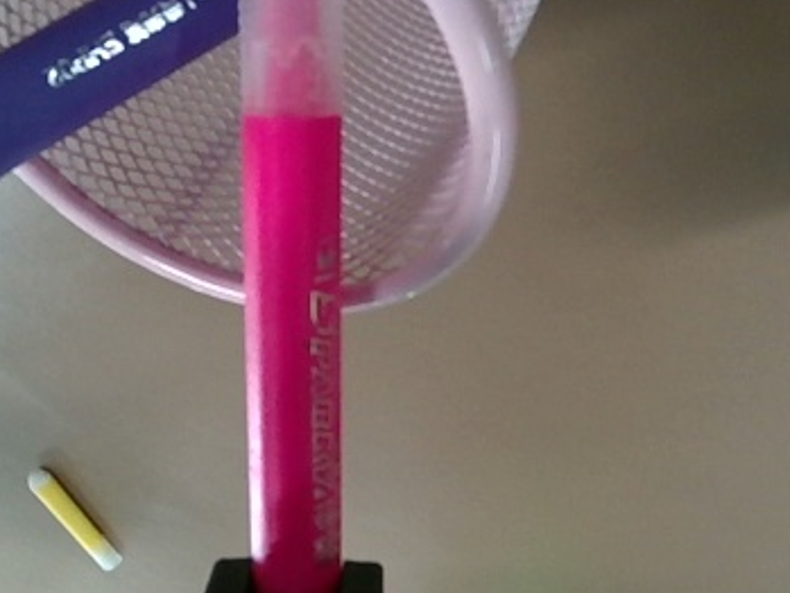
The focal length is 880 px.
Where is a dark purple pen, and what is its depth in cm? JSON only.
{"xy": [118, 59], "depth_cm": 12.5}
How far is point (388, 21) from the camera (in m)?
0.14
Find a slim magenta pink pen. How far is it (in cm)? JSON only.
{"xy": [295, 320], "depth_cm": 11.8}
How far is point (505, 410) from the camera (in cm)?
32.1
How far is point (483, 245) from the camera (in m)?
0.26
